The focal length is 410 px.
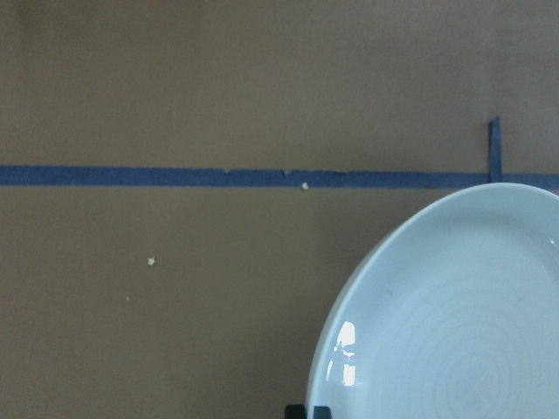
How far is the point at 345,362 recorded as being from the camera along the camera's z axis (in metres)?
0.173

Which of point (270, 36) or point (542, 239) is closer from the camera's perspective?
point (542, 239)

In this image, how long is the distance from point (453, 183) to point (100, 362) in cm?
21.8

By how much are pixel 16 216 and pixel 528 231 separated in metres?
0.244

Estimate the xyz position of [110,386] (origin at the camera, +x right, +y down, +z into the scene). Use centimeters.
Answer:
(-8.2, 8.5, 19.7)

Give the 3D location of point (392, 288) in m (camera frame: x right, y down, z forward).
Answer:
(0.049, 0.034, 0.178)

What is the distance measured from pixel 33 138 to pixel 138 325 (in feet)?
0.344

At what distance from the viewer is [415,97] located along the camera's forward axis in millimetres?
244

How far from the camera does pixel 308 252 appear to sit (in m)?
0.223

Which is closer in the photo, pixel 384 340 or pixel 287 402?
pixel 384 340

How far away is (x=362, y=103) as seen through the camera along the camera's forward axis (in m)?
0.236

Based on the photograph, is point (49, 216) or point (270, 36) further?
point (270, 36)

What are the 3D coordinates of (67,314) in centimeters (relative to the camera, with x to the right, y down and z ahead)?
(-10.2, 5.0, 19.5)

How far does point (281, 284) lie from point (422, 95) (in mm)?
141

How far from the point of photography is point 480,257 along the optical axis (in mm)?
190

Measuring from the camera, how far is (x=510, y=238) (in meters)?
0.192

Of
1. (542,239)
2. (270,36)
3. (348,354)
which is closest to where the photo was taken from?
(348,354)

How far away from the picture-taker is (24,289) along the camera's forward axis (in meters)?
0.192

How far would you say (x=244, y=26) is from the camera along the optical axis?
0.735 ft

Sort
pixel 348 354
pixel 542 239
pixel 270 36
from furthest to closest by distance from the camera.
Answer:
pixel 270 36
pixel 542 239
pixel 348 354

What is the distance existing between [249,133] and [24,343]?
151mm

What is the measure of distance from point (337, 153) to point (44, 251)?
0.159 meters

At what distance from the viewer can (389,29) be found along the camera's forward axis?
9.59 inches
